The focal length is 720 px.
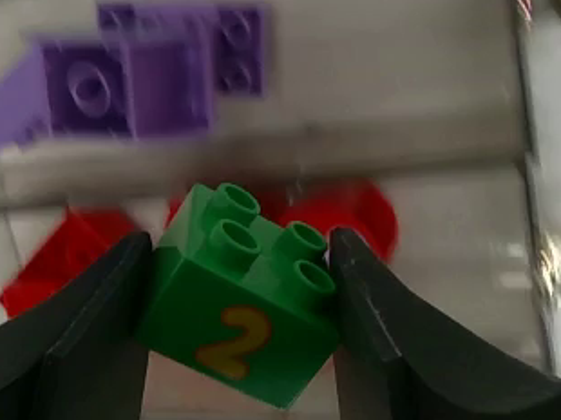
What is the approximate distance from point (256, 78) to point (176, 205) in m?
0.071

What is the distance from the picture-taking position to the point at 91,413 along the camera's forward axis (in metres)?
0.091

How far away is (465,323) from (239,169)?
10.2 cm

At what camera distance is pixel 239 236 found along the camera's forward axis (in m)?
0.135

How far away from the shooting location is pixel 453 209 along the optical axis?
0.254 meters

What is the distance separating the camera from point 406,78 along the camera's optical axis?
0.801 feet

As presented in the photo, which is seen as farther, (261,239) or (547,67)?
(547,67)

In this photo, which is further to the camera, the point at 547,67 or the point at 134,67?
the point at 547,67

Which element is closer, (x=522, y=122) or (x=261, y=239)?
(x=261, y=239)

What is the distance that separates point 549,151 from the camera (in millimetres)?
237

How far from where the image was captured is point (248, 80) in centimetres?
23.7

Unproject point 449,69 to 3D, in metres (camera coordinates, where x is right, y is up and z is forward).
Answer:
(0.057, 0.047, 0.238)

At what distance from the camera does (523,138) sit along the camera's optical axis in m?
0.238

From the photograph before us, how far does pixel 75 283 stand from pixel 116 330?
1.0 cm

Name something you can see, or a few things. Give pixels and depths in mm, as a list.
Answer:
- dark green lego (237, 295): 124 mm

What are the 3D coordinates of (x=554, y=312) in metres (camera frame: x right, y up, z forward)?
(0.096, -0.036, 0.255)

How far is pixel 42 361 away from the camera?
0.083 m

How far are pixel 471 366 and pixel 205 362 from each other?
0.204 feet
